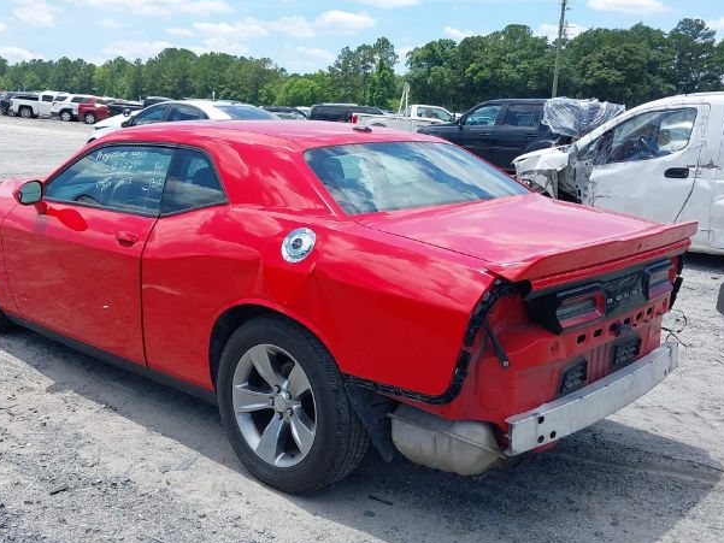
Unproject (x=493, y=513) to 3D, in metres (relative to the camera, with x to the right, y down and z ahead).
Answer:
(0.57, 1.05, 3.59)

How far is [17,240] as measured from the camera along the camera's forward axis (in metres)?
4.88

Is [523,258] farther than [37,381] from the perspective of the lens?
No

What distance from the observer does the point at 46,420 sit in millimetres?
4258

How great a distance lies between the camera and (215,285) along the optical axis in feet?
12.1

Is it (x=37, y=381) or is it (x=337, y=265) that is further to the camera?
(x=37, y=381)

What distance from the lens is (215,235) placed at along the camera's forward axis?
148 inches

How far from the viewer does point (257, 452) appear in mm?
3656

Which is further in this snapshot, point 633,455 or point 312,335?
point 633,455

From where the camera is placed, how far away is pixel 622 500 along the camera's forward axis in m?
3.74

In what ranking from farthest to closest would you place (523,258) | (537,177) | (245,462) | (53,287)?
(537,177), (53,287), (245,462), (523,258)

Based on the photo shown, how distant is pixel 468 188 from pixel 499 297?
137cm

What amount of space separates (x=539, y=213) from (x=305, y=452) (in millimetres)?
1581

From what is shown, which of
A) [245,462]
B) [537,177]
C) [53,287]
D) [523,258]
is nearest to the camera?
[523,258]

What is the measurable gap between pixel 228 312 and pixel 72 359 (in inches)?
78.9

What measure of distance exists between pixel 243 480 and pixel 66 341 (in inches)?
65.0

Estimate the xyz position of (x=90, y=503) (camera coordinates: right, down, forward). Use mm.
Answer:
(-1164, 1000, 3423)

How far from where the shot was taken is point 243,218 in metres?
3.71

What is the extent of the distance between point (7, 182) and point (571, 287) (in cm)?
438

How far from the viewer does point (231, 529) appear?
3.30 m

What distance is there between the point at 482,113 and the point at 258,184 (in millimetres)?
13075

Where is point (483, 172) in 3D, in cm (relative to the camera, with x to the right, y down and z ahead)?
(67, -55, 459)

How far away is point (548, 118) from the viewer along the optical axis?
47.7 ft
